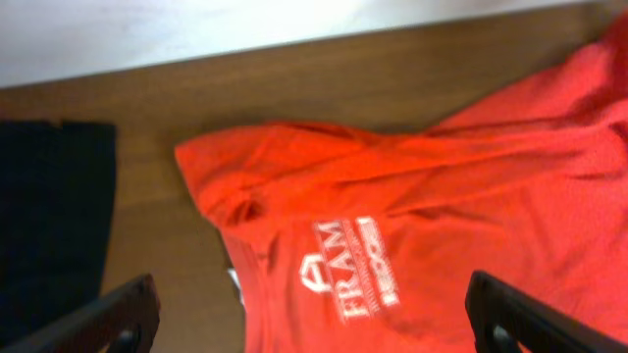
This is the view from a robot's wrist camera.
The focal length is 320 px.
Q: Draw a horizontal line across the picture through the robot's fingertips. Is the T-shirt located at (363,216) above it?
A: yes
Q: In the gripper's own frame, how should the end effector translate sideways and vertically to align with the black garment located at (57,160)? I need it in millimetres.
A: left by 262 mm / down by 54 mm
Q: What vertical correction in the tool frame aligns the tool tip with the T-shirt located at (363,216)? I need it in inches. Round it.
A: down by 4 in
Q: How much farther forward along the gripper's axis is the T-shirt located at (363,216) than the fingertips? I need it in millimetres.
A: 211 mm
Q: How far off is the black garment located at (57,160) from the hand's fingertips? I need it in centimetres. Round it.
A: 35 cm
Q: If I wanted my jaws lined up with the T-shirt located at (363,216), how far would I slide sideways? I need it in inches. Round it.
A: right by 2 in
